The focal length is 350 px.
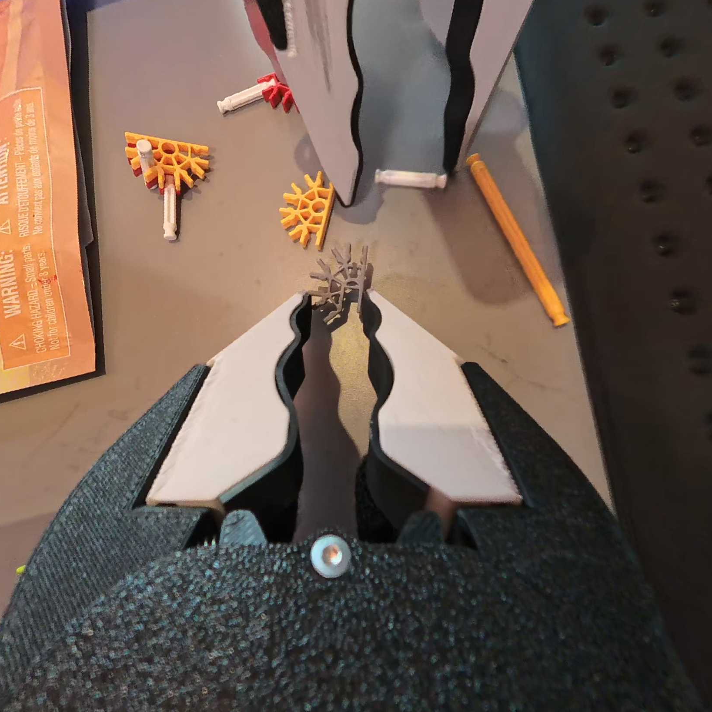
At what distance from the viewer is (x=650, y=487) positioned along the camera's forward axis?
129 millimetres

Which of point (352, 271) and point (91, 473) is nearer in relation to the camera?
point (91, 473)

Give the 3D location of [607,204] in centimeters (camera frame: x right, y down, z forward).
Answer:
(9.9, -6.1, 14.0)

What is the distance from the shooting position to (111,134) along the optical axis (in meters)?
0.183

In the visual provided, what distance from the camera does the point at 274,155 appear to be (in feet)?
0.570

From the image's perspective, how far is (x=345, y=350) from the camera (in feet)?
0.517

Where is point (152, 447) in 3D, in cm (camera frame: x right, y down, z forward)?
(-4.2, 1.9, 7.1)

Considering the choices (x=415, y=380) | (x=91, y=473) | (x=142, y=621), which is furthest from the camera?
(x=415, y=380)

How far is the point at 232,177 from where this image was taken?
0.570 ft

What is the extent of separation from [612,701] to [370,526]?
110mm

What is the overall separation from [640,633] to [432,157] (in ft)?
0.580

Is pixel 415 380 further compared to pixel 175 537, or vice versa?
pixel 415 380

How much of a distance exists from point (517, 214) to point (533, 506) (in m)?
0.138

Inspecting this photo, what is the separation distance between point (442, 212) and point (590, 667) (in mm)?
158

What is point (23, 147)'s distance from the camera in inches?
6.49

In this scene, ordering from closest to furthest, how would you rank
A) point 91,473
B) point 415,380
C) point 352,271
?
point 91,473, point 415,380, point 352,271

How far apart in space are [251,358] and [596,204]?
147mm

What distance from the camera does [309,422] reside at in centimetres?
15.4

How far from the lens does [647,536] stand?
129mm

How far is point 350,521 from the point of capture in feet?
0.484

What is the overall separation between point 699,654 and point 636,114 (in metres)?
0.191

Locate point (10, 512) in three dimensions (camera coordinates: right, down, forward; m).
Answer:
(-0.159, 0.071, 0.158)

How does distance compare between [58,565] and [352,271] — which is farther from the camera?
[352,271]
